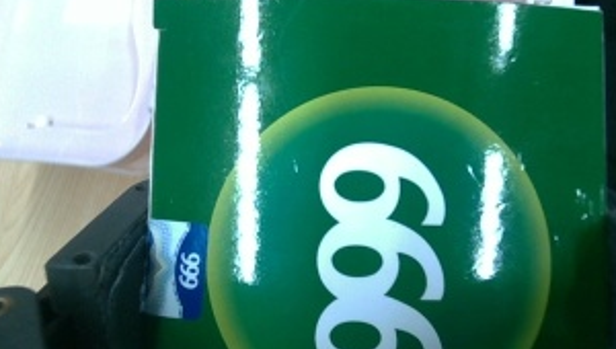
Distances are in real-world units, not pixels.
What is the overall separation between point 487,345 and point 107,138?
0.645ft

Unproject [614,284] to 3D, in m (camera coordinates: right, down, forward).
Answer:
(0.050, 0.018, 0.071)

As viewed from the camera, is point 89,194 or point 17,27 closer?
point 17,27

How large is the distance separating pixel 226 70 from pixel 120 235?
1.25 inches

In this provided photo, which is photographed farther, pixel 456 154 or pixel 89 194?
pixel 89 194

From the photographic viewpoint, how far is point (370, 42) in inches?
2.91

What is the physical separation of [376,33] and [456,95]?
1.7cm

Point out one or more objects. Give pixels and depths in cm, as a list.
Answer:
- green box [376, 222]: 7.3 cm

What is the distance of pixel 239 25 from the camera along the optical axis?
75mm

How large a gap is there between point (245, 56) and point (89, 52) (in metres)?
0.200

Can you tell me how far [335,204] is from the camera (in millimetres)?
73

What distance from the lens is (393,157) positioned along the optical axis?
73mm

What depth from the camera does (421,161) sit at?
0.073 m

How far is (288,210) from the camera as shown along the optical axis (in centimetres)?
7.4

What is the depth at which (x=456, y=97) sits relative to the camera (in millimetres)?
73

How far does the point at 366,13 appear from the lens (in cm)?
7.4

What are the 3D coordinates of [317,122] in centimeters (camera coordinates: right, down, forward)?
(0.2, -0.9, 7.4)
